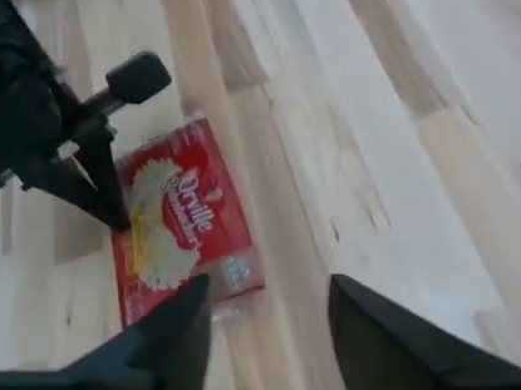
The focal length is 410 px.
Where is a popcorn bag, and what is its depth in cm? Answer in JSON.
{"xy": [185, 241], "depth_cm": 30.0}
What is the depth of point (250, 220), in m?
0.29
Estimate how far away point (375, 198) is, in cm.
27.3
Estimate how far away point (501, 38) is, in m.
0.30
